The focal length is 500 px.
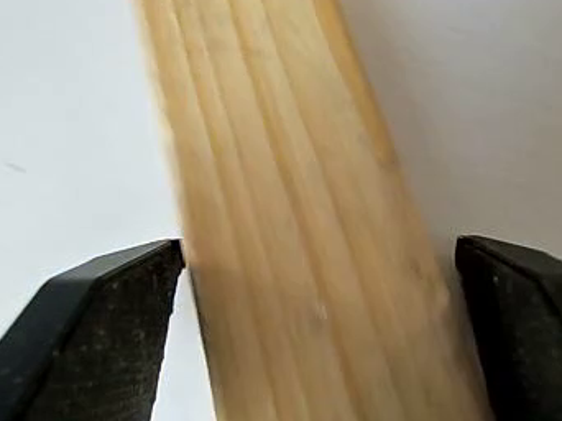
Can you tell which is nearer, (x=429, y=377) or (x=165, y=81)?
(x=429, y=377)

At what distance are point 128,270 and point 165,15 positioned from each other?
64 millimetres

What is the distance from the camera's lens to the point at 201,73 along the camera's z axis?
10.8 centimetres

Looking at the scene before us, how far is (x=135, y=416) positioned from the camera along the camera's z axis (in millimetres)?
78

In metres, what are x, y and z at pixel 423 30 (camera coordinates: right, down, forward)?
(0.035, -0.045, 0.123)

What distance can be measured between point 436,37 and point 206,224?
2.90 inches

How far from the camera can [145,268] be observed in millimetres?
84

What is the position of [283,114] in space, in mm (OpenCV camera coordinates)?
(1, -20, 101)

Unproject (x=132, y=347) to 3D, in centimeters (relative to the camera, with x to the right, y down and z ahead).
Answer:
(-2.3, 2.2, 7.9)

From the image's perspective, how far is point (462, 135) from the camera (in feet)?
0.369

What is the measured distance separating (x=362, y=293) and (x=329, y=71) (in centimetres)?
4.6

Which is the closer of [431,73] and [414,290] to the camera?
[414,290]

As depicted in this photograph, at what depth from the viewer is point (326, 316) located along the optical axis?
85 millimetres

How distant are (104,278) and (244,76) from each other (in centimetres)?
5.4

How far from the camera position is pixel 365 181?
0.092 m

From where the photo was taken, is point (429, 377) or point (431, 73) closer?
point (429, 377)

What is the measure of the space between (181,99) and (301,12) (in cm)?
3.2

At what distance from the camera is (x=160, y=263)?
9.1cm

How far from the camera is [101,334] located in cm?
6.9

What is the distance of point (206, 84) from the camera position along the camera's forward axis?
0.352ft
